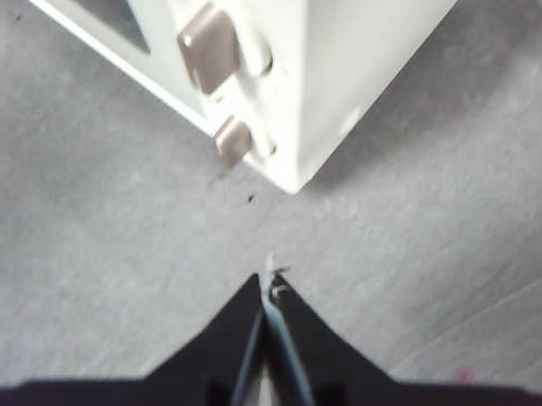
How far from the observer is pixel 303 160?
23.3cm

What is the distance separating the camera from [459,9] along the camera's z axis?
35.2 centimetres

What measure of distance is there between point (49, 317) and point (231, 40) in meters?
0.215

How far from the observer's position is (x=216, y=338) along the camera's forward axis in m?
0.093

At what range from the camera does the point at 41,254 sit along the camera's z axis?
0.999 ft

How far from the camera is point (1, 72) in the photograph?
0.342 m

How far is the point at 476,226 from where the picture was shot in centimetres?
30.6

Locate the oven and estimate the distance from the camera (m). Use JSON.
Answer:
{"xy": [325, 26], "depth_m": 0.146}

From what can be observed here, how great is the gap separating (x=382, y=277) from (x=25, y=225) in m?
0.222

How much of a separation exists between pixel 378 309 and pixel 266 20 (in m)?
0.199

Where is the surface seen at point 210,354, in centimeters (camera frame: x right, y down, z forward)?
(-1.0, 2.6, 8.7)

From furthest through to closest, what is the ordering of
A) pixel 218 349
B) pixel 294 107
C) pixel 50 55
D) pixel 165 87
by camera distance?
pixel 50 55, pixel 165 87, pixel 294 107, pixel 218 349

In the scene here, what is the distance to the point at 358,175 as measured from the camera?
12.48 inches

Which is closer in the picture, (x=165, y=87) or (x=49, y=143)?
(x=165, y=87)

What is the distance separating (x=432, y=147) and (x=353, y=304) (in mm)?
114

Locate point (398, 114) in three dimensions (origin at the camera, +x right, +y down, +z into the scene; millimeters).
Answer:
(84, -59, 329)

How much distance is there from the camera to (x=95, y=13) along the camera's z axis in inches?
10.51

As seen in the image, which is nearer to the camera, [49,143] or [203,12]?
[203,12]
